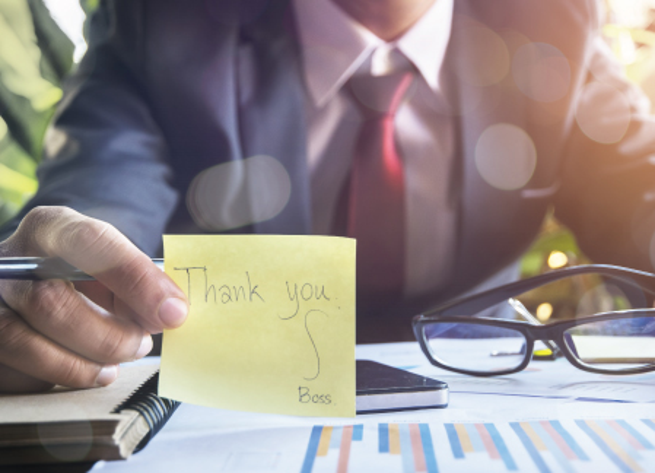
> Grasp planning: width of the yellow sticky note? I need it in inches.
2.9
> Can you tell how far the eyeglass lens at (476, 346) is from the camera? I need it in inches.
14.0
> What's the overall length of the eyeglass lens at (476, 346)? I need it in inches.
2.2
